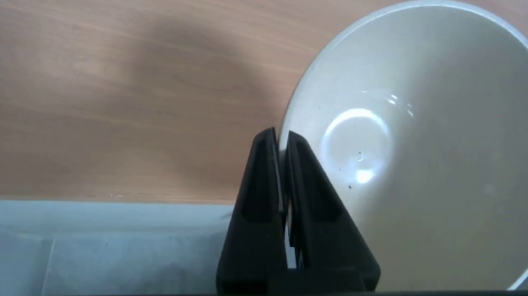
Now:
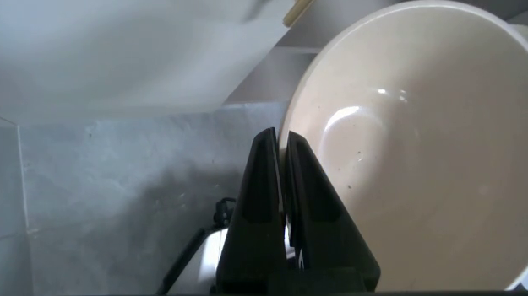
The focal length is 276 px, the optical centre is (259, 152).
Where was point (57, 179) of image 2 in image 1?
[71, 277]
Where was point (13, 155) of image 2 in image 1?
[44, 256]
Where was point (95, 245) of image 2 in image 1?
out of view
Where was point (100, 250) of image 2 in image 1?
out of view
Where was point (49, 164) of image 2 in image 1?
[68, 264]
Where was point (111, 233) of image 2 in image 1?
out of view
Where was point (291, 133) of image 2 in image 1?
on the gripper
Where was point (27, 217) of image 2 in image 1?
out of view
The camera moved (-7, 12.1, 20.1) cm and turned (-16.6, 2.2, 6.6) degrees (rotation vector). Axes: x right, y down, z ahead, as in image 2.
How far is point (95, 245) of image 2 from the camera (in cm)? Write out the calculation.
In image 1: out of view, so can't triangulate
Depth ≈ 63.6 cm
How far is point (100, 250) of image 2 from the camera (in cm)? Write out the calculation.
In image 1: out of view, so can't triangulate
Depth ≈ 64.0 cm
